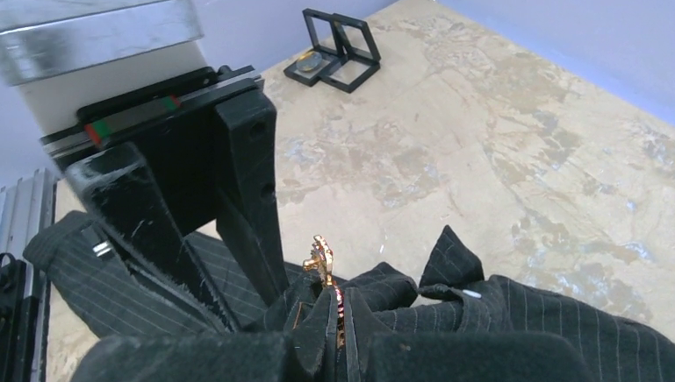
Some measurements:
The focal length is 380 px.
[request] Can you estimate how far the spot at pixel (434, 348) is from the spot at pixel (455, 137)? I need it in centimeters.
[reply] around 44.7 cm
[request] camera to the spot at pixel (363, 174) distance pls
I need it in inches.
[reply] around 18.0 in
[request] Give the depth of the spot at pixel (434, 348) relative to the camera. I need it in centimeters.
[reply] around 3.5 cm
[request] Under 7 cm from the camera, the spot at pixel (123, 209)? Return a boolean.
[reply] false
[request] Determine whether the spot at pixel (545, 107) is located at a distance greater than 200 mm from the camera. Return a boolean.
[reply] true
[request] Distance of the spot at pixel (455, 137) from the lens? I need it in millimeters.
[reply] around 454 mm
